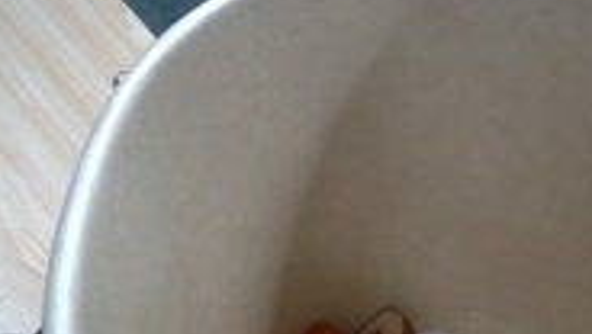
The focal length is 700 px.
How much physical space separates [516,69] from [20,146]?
0.423 metres

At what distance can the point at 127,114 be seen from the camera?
7.7 cm

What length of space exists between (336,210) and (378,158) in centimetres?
1.3

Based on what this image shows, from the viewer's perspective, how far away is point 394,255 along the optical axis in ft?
0.468

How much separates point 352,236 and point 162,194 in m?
0.059

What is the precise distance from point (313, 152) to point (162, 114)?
0.035 m

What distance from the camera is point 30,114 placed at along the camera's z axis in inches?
19.23

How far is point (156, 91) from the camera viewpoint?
8.0 centimetres

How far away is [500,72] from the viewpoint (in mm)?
101

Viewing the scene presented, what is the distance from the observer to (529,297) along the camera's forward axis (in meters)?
0.132

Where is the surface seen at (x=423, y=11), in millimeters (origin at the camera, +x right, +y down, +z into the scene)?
(18, -22, 96)

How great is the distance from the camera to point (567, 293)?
121mm

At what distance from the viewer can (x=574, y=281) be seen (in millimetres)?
118

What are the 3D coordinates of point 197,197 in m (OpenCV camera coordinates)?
(-0.012, 0.004, 0.092)

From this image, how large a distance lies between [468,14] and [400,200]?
4.5cm

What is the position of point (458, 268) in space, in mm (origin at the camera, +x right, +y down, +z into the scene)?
(34, 21, 141)

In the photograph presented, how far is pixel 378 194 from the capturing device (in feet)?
0.423
